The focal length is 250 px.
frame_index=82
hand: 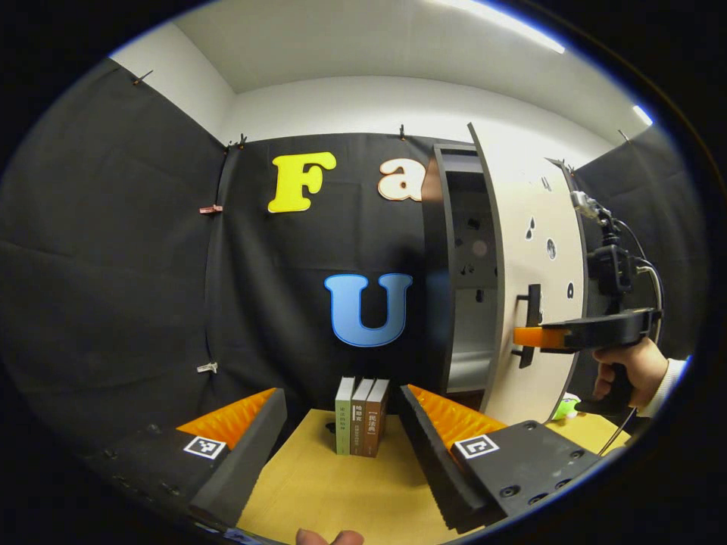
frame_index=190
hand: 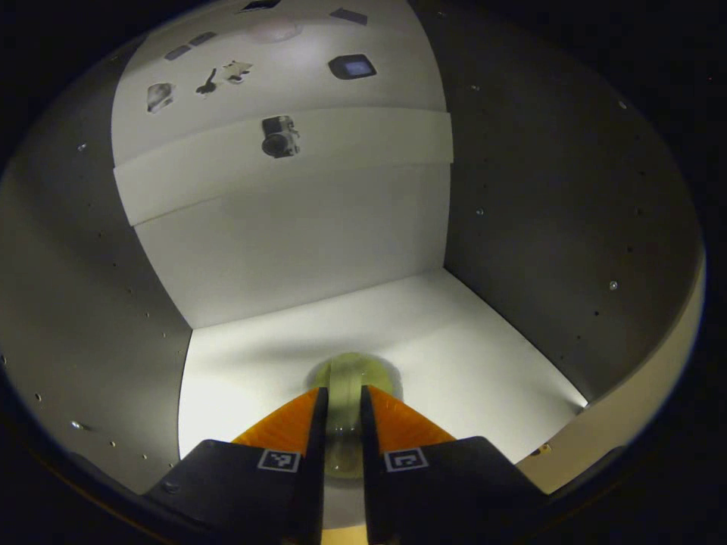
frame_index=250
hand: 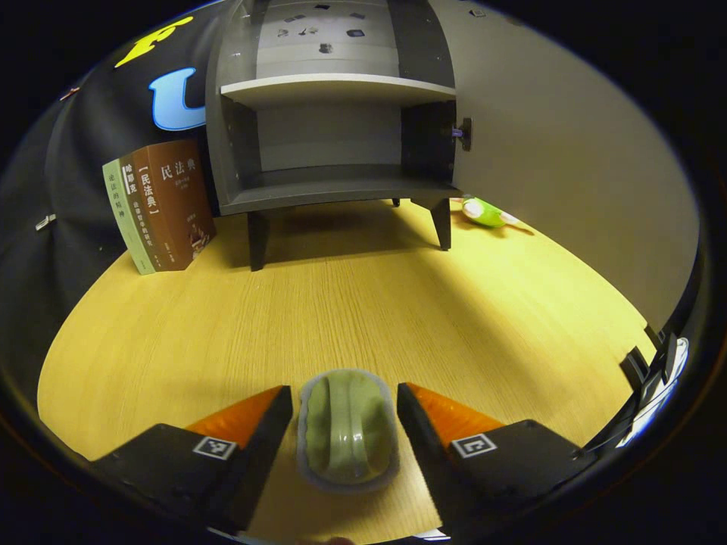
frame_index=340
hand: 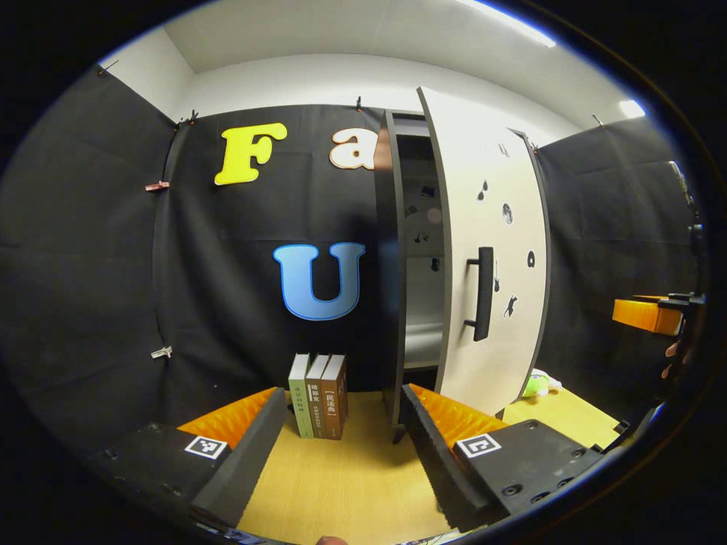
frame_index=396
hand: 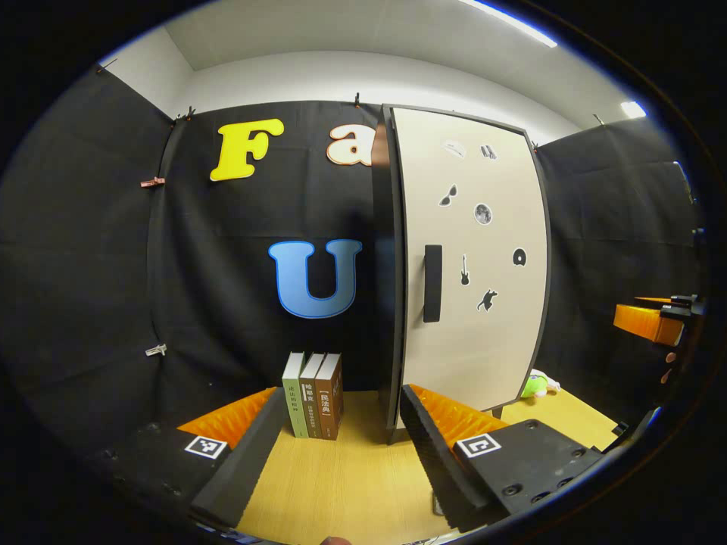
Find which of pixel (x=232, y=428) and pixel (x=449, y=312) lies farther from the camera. Pixel (x=449, y=312).
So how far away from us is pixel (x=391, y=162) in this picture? Approximately 42.0 cm.
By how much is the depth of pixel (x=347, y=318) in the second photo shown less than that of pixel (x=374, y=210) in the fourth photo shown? 58.5 cm.
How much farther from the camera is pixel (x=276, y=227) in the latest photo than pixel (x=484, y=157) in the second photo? 58.3 cm.
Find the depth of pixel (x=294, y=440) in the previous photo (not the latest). Approximately 52.6 cm.
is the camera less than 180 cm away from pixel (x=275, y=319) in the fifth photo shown Yes.
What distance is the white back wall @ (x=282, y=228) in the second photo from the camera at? Approximately 23.6 cm.
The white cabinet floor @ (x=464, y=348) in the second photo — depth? Approximately 21.8 cm.
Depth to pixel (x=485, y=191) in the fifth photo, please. Approximately 42.4 cm.
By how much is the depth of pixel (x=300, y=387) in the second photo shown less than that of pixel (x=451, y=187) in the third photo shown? 15.0 cm.
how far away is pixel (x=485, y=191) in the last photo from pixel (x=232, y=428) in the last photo Approximately 53.9 cm.
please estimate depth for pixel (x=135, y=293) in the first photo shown Approximately 42.7 cm.
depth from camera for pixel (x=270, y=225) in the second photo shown Approximately 22.9 cm.
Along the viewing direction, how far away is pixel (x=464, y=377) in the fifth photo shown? Approximately 45.8 cm.
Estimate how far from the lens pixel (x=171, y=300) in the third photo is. Approximately 29.7 cm.
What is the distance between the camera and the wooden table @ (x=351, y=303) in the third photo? Approximately 30.7 cm.
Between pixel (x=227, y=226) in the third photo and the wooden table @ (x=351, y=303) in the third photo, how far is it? Approximately 44.8 cm.
